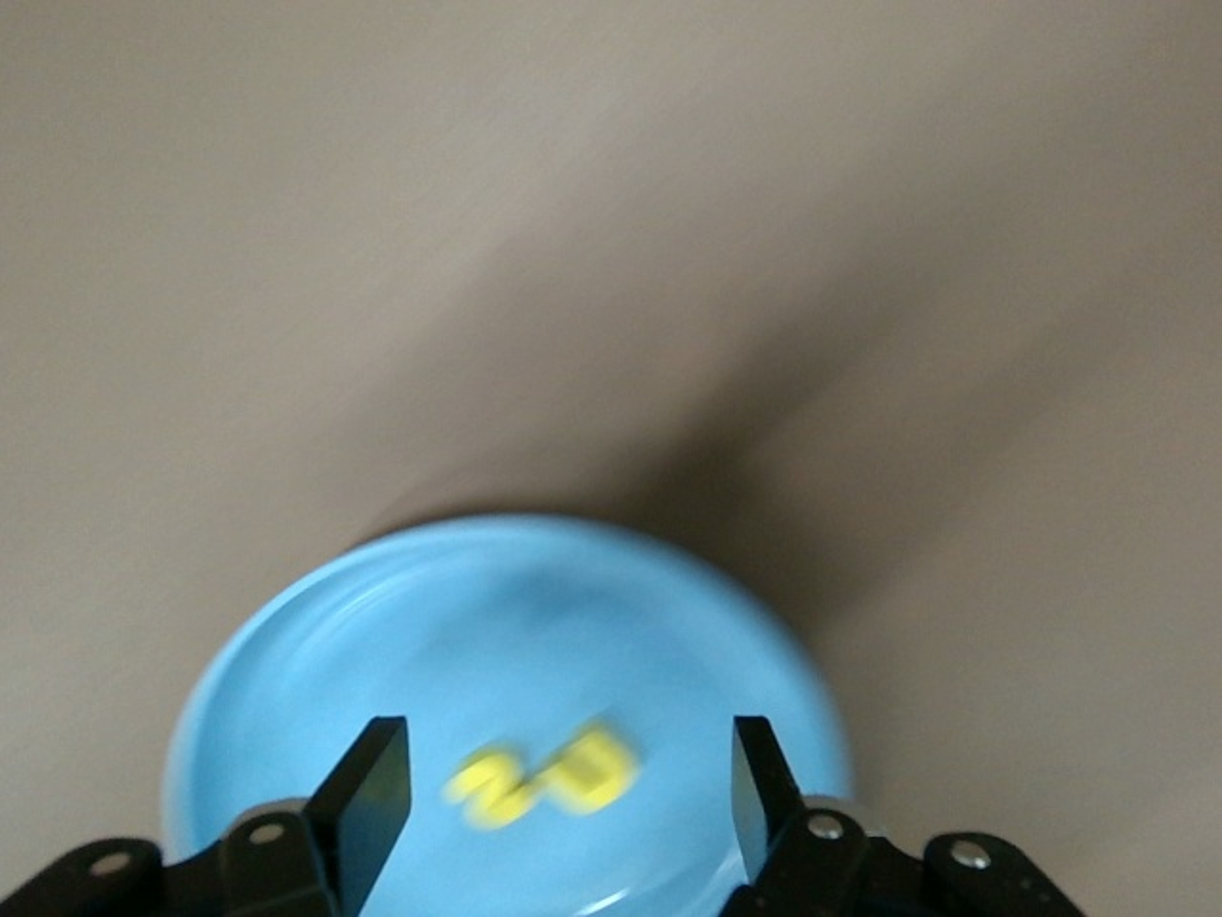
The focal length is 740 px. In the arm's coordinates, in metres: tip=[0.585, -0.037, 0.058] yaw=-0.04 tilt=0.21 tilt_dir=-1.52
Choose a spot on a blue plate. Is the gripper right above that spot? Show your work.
Blue plate: pixel (569, 663)
Where the gripper would land: (577, 622)
Gap right in the image ≈ -0.002 m
Gap up in the image ≈ -0.014 m
Image right, in the arm's axes = (cos(yaw), sin(yaw)) = (cos(-0.04), sin(-0.04)) = (0.999, -0.040)
Image up, in the arm's axes = (-sin(yaw), cos(yaw)) = (0.040, 0.999)
Move = gap right * image right + gap up * image up = -0.002 * (0.999, -0.040) + (-0.014) * (0.040, 0.999) = (-0.003, -0.014) m
New position = tip + move = (0.585, -0.037) + (-0.003, -0.014) = (0.582, -0.051) m
Length of the move = sqrt((-0.003)^2 + (-0.014)^2) = 0.014 m
Lined up (within 0.02 m)? 0.014 < 0.02, so yes
